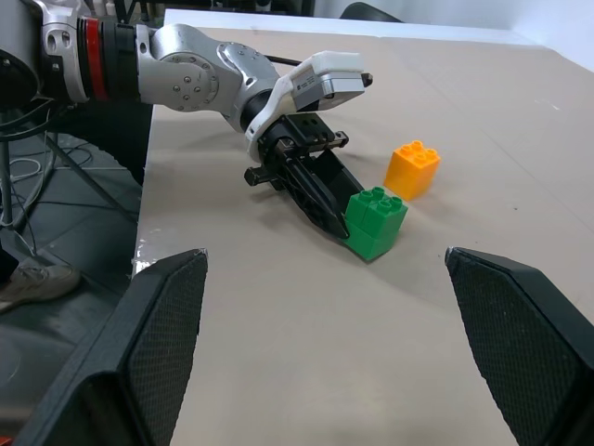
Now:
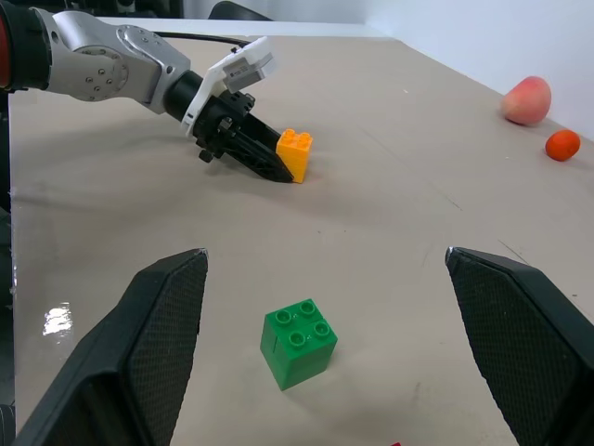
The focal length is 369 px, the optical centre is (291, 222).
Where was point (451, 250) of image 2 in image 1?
on the gripper
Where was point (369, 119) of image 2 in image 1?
[507, 138]
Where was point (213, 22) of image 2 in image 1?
[341, 22]
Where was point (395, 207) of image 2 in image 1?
[533, 247]
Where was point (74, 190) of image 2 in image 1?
[191, 178]
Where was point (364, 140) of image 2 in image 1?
[499, 162]
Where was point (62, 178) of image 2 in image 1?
[182, 165]
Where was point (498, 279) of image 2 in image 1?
on the gripper
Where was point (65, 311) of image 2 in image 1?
hidden
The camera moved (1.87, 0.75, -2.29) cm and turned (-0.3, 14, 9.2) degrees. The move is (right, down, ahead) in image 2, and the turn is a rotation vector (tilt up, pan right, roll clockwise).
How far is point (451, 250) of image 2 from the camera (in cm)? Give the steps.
Same point in image 1: it moves with the camera, so can't triangulate
Depth ~ 9.9 cm
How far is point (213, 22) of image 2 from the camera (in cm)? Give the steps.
Same point in image 1: (341, 22)
Lens distortion: small
Without the rotation = (341, 22) rotated by (0.3, -14, -9.2) degrees = (218, 20)
Parallax in x = 218 - 213 = 5 px, too small to triangulate
Depth ~ 76.2 cm
